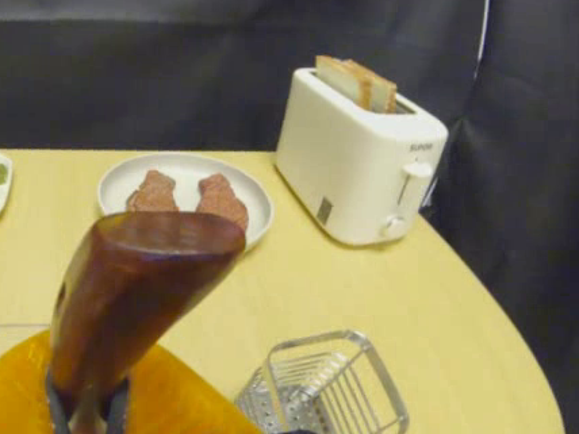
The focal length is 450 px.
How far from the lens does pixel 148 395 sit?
0.104 m

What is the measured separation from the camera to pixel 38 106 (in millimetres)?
591

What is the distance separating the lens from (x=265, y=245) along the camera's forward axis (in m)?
0.493

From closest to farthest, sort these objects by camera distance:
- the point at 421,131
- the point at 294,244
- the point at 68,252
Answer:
1. the point at 68,252
2. the point at 421,131
3. the point at 294,244

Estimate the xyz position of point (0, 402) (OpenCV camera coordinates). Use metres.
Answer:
(-0.065, 0.058, 0.084)

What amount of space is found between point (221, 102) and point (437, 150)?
421 mm

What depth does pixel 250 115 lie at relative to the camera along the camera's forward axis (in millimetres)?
780

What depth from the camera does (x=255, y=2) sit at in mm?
661

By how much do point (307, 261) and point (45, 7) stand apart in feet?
1.831

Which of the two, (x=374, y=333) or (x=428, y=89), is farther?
(x=428, y=89)

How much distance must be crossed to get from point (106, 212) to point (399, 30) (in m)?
0.725

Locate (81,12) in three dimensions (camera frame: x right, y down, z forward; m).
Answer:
(-0.293, -0.360, 0.541)

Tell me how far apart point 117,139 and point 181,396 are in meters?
0.677

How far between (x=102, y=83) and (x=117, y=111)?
0.063m

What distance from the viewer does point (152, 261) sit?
0.071 metres

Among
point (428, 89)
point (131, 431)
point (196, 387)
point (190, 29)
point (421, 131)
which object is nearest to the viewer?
point (131, 431)

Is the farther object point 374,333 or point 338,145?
point 338,145

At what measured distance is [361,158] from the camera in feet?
1.507

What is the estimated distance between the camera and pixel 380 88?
504mm

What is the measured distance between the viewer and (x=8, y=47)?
51.3 cm

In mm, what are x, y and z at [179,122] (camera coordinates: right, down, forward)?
(-189, -188, 726)

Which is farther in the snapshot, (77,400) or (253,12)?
(253,12)

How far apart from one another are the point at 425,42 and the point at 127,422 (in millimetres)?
974
